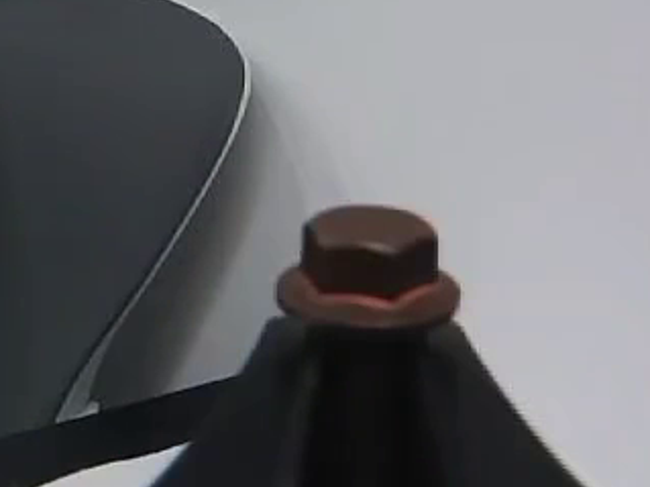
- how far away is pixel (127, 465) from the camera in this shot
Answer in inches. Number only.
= 26.6
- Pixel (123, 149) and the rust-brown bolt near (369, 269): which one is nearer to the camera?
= rust-brown bolt near (369, 269)
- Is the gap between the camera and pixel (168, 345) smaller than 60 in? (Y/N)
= Y.
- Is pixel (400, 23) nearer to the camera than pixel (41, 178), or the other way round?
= pixel (400, 23)
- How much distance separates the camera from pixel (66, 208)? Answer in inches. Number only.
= 39.1
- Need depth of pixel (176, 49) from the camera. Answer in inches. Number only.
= 38.9
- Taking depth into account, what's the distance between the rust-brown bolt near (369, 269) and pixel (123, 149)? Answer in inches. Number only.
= 35.3
